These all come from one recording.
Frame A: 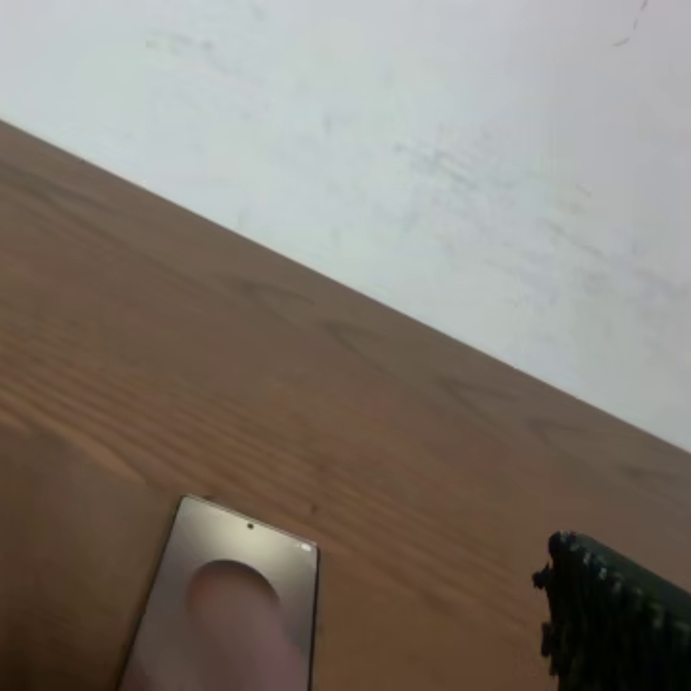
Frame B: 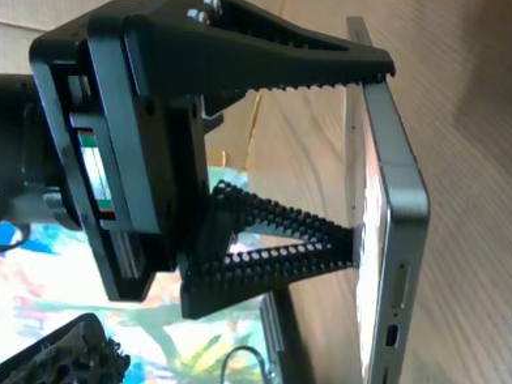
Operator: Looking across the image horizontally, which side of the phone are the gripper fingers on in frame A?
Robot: right
